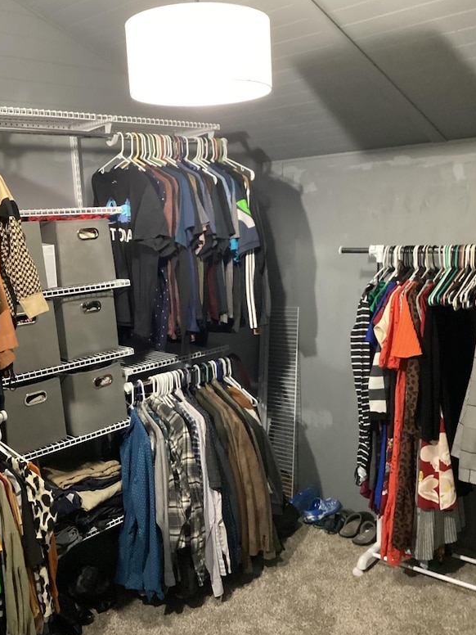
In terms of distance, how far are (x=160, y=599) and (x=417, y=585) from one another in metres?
1.12

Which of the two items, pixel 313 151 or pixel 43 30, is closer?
pixel 43 30

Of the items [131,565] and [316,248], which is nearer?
[131,565]

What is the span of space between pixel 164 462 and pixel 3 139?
1.48m

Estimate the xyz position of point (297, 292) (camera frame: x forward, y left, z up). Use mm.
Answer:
(3502, -329, 138)

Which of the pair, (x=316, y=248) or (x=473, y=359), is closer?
(x=473, y=359)

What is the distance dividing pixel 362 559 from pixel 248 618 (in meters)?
0.62

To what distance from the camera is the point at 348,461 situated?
3394mm

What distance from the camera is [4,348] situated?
209 cm

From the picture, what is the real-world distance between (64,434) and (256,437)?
34.3 inches

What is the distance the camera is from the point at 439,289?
2481 millimetres

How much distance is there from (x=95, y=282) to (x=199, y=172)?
2.25ft

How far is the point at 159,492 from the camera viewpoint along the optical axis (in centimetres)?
256

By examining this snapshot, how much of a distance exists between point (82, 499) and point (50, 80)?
5.75 ft

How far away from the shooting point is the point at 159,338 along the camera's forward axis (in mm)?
2671

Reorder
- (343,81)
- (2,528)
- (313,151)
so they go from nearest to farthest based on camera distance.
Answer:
1. (2,528)
2. (343,81)
3. (313,151)

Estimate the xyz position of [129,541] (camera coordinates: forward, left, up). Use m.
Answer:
(2.58, 0.45, -0.92)

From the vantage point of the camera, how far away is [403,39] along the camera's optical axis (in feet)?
7.15

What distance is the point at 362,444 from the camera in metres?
2.70

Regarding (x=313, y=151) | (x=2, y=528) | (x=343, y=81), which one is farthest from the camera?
(x=313, y=151)

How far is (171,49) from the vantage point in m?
1.54

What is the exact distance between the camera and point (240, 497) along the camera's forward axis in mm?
2753

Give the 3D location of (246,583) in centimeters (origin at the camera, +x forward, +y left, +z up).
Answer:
(280, -4, -118)
